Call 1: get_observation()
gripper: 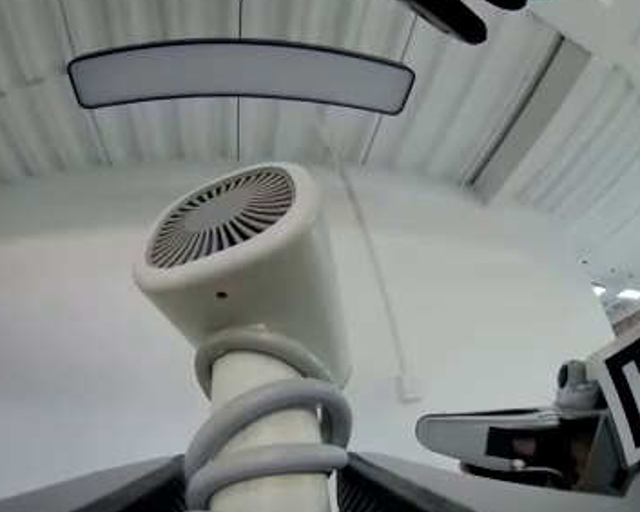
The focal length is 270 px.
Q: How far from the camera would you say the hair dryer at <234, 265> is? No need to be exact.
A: Estimated at 92 mm.
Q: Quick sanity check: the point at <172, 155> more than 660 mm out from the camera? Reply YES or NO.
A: YES
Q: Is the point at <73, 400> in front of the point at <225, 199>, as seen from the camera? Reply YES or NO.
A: NO
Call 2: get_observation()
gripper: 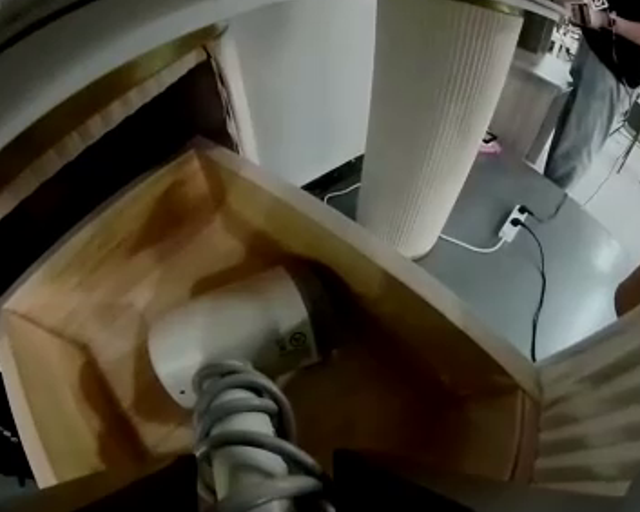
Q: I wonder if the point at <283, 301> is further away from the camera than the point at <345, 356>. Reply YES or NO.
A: NO
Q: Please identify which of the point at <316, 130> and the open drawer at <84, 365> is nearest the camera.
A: The open drawer at <84, 365>.
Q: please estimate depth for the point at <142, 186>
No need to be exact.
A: The camera is 184 mm from the point at <142, 186>.
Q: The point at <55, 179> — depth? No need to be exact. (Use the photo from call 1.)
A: Its depth is about 1003 mm.
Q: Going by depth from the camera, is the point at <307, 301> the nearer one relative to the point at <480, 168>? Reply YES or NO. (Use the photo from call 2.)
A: YES
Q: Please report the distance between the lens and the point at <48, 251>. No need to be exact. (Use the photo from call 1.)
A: The depth is 754 mm.
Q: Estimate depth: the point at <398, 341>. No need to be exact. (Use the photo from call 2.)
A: The point at <398, 341> sits about 168 mm away.
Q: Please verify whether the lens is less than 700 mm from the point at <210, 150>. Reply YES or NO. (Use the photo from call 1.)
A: NO
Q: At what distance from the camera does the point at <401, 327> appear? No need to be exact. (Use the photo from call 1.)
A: 976 mm from the camera.
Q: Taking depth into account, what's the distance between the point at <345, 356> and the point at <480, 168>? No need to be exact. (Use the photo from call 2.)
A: They're about 1335 mm apart.
